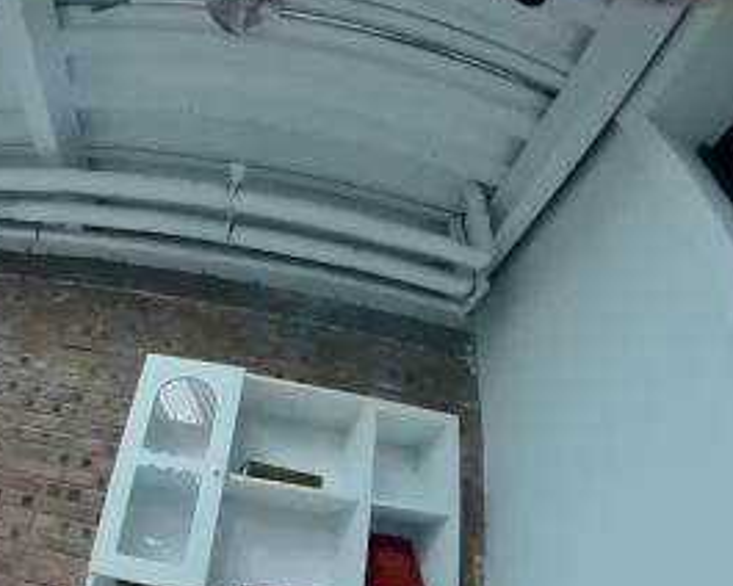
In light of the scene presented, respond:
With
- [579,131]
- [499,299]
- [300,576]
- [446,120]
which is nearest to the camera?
[300,576]

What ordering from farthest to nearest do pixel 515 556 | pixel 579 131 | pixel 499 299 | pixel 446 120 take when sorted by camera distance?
pixel 499 299, pixel 446 120, pixel 579 131, pixel 515 556

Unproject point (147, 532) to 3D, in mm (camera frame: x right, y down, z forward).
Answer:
(-532, 572, 813)

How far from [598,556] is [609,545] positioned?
0.160 feet

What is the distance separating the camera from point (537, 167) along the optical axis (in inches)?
64.72

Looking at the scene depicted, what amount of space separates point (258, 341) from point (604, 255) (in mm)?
1267

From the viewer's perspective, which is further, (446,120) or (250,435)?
(446,120)

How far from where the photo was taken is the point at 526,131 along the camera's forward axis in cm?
172.7

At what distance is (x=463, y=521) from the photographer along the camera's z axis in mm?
1433

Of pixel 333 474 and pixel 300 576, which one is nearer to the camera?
pixel 300 576

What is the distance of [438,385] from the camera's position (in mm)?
1797

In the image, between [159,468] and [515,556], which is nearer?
[159,468]

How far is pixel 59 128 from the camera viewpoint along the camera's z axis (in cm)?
143.4

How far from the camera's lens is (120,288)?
63.53 inches

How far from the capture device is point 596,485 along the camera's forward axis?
1090 millimetres

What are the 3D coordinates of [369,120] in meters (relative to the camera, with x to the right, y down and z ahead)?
(0.026, -0.677, 1.713)

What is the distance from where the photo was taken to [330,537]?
3.842ft

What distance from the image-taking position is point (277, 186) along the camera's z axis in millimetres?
1915

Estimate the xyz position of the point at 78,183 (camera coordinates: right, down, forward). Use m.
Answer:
(-1.001, -0.467, 1.353)

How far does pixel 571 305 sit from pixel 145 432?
1.429 m

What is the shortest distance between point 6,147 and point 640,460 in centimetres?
266.2

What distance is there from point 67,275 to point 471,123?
1767 mm

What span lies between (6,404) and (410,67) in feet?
6.277
